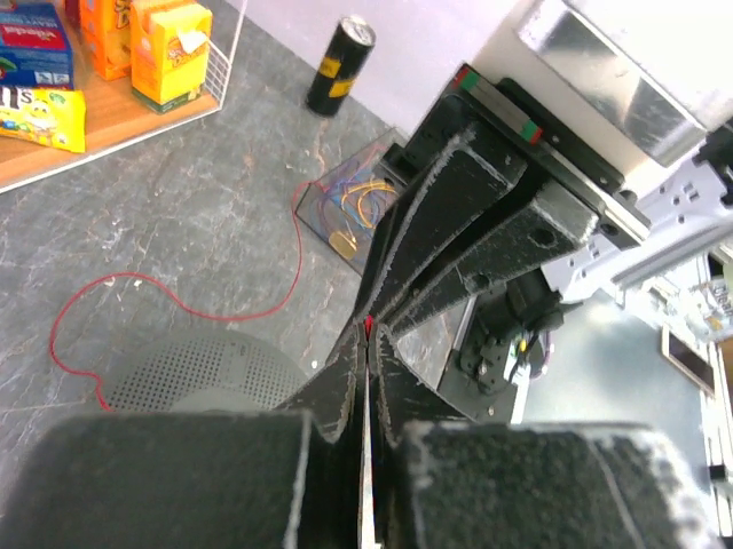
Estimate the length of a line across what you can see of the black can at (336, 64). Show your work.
Physical size ≈ 5.3 cm
Opposite edges: (323, 58), (357, 73)
Size in pixels = √((357 − 323)² + (73 − 58)²) = 37 px
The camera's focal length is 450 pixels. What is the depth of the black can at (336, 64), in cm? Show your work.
Distance = focal length × physical size ÷ size in pixels = 450 × 5.3 ÷ 37 = 64.5 cm
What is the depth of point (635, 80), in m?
0.083
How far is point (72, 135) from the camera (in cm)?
47.0
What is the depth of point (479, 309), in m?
0.656
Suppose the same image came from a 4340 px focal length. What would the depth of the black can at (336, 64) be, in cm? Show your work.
Distance = focal length × physical size ÷ size in pixels = 4340 × 5.3 ÷ 37 = 621.7 cm
